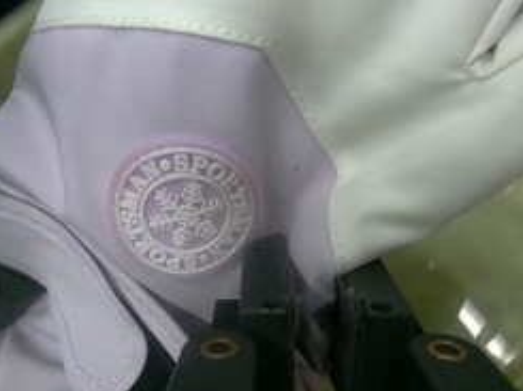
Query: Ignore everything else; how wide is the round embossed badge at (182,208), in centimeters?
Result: 2.7 cm
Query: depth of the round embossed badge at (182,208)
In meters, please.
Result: 0.086 m
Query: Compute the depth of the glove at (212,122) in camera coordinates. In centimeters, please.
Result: 8.0 cm
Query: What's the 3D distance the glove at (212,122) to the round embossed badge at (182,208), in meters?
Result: 0.017 m
